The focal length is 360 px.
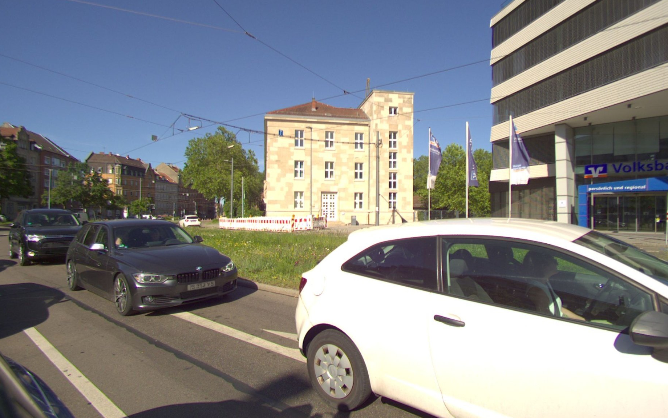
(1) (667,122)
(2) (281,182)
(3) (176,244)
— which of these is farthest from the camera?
(2) (281,182)

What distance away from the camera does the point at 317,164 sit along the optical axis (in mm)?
42555

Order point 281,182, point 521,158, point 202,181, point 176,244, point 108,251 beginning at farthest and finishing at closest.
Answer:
point 202,181 > point 281,182 > point 521,158 > point 176,244 > point 108,251

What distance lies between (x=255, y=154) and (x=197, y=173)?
12001 millimetres

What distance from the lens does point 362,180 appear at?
1717 inches

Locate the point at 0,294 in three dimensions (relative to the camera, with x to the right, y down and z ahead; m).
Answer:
(-6.46, 1.61, 6.90)

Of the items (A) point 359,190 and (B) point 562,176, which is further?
(A) point 359,190

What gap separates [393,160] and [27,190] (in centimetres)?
4735

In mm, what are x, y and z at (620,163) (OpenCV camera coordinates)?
(21582, -3355, 27740)

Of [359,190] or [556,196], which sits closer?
[556,196]

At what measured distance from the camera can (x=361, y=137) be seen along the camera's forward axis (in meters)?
45.6

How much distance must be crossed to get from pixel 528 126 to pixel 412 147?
14.3 m

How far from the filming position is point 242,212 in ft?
164

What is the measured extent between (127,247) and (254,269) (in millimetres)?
2706

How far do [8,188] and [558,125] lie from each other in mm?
61714

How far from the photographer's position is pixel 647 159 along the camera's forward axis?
2672cm

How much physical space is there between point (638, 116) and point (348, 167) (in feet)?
86.1

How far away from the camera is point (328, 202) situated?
4302 cm

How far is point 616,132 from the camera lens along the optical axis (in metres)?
28.4

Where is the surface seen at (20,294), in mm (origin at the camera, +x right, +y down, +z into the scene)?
(-6067, 1606, 6893)

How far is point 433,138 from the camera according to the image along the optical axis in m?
24.6

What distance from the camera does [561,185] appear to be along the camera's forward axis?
94.3ft
